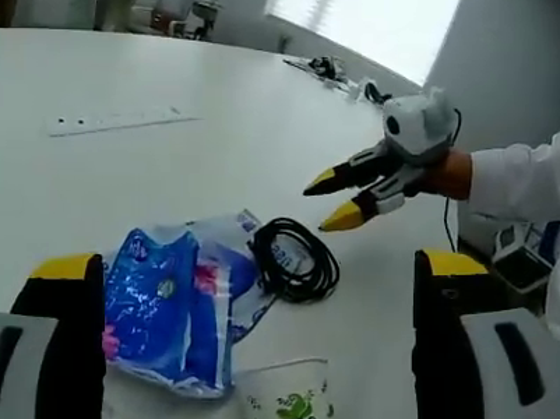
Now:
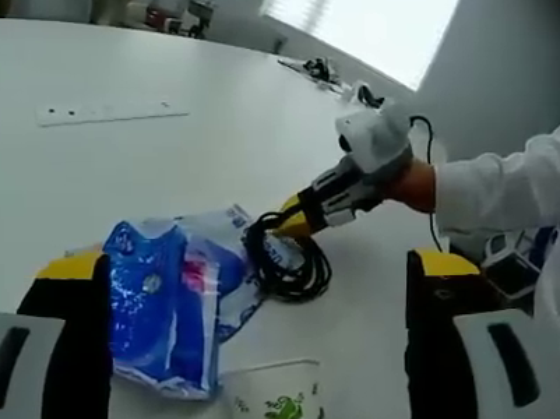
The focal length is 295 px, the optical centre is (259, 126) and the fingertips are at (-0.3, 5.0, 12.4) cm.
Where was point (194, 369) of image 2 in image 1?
[208, 369]
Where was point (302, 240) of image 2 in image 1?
[311, 243]
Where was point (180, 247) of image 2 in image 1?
[193, 252]
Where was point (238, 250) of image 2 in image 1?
[247, 253]
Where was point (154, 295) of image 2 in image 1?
[168, 299]
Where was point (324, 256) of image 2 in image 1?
[333, 258]
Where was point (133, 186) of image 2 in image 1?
[144, 193]
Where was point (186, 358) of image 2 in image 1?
[200, 358]
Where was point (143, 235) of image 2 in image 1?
[156, 241]
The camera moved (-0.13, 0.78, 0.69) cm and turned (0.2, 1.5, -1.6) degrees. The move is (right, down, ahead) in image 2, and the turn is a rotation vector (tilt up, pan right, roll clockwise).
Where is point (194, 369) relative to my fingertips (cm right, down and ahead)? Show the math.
Match in image 1: (208, 369)
Lens distortion: too large to triangulate
Depth by eye ≈ 15.2 cm
Right of the camera ≈ -4.5 cm
Down from the camera ≈ 17.1 cm
From the fingertips = (right, down, depth) - fingertips = (-4.5, 17.1, 15.2) - (-0.3, 5.0, 12.4) = (-4.2, 12.1, 2.8) cm
Between the fingers? no
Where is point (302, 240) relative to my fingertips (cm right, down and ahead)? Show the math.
Match in image 1: (311, 243)
Lens distortion: small
With the camera's turn undone = (311, 243) rotated by (-0.2, -1.5, 1.6) degrees = (300, 245)
Shift in y = 245 - 240 = 5 px, too small to triangulate
Depth by eye ≈ 33.9 cm
Right of the camera ≈ 5.3 cm
Down from the camera ≈ 13.9 cm
From the fingertips = (right, down, depth) - fingertips = (5.3, 13.9, 33.9) - (-0.3, 5.0, 12.4) = (5.6, 8.9, 21.5) cm
Between the fingers? no
